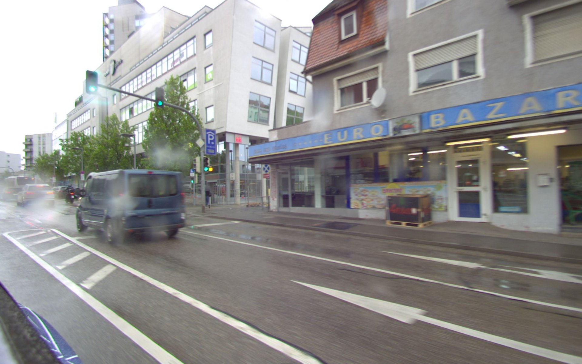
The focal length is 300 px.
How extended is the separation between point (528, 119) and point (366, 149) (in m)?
4.89

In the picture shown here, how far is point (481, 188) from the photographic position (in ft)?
30.8

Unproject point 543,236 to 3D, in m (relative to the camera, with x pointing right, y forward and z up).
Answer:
(6.67, 7.86, -1.40)

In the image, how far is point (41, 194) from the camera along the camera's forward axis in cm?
2194

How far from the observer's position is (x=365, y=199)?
12163 mm

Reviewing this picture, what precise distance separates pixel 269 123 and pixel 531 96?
2824 centimetres

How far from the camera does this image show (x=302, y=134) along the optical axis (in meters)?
14.7

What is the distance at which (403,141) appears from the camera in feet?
31.4

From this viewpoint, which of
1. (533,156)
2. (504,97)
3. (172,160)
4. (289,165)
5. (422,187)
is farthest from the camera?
(172,160)

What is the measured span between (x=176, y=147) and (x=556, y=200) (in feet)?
89.2

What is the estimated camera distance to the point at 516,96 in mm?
7622

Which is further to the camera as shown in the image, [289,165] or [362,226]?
[289,165]

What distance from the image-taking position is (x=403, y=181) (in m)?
11.1

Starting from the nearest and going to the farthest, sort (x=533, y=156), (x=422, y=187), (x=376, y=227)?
(x=533, y=156), (x=422, y=187), (x=376, y=227)

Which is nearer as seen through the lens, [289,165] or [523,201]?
[523,201]

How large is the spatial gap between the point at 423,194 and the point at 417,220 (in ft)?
4.02

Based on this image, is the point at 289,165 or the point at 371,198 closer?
the point at 371,198

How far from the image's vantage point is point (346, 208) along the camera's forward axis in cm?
1289

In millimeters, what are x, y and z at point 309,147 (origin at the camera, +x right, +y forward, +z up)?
(931, 12405, 1324)

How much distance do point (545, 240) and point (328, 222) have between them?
6.25m

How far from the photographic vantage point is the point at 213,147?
1806 centimetres

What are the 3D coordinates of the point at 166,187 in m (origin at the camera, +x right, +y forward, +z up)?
(-3.54, 8.91, -0.19)

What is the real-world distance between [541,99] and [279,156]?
9005mm
